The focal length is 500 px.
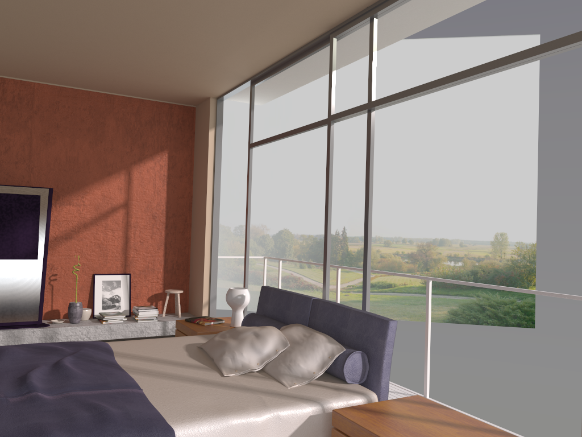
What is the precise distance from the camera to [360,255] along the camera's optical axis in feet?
75.3

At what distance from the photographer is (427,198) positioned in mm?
22498

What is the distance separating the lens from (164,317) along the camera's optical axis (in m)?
6.53

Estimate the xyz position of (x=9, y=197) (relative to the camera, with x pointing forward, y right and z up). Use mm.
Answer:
(5613, -3136, 231)

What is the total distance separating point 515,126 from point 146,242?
774 inches

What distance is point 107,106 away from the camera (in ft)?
21.4

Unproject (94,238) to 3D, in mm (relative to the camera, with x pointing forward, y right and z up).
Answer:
(6418, -2508, -257)

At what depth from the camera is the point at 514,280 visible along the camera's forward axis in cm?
2173

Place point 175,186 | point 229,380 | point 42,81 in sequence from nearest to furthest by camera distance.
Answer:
point 229,380
point 42,81
point 175,186

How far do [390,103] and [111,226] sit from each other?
14.1 feet

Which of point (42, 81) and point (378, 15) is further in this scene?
point (42, 81)

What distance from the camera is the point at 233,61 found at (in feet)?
16.9

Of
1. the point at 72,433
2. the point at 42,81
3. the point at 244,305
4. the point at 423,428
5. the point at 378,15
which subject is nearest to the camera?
the point at 72,433

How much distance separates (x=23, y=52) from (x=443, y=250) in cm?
1988

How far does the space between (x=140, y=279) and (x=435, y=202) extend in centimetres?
1791

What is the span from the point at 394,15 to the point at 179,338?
3.05 meters

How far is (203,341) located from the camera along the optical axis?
386 centimetres

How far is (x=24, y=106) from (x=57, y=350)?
3.92 meters

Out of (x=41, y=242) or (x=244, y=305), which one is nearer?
(x=244, y=305)

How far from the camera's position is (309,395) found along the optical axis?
8.71 ft

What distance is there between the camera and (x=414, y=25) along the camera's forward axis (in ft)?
13.6

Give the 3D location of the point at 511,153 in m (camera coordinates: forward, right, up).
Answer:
(21.94, 9.59, 2.83)

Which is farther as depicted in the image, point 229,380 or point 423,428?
point 229,380
